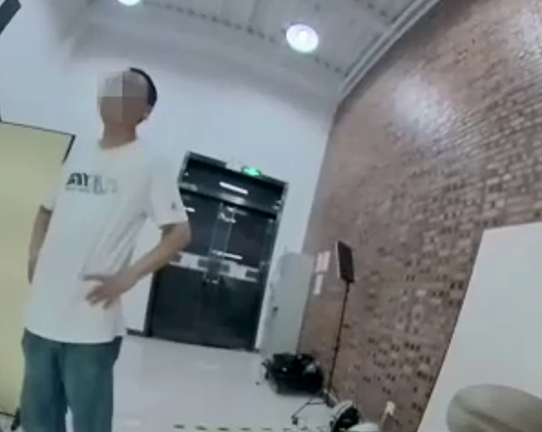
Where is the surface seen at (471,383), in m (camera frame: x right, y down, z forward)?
(0.926, 0.760, 0.893)

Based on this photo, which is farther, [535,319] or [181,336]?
[181,336]

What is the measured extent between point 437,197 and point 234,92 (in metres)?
4.545

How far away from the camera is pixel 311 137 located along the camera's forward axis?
18.198ft

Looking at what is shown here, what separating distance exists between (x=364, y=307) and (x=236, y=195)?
129.97 inches

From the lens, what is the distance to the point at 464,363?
1.001 meters

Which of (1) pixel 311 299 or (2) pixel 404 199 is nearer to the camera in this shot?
(2) pixel 404 199

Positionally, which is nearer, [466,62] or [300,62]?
[466,62]

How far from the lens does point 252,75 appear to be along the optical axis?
5.576 meters

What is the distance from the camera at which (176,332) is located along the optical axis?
4.426 m

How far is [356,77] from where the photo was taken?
5.091m

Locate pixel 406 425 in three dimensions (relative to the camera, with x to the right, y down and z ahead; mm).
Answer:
(893, 1456, 1389)

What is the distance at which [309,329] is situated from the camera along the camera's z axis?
362.2 cm

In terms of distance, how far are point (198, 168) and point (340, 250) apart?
3.350m

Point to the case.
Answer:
[522,427]

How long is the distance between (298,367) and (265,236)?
262.3 centimetres

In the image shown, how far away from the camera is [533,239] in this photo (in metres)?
1.001

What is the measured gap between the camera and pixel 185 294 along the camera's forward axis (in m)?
4.608
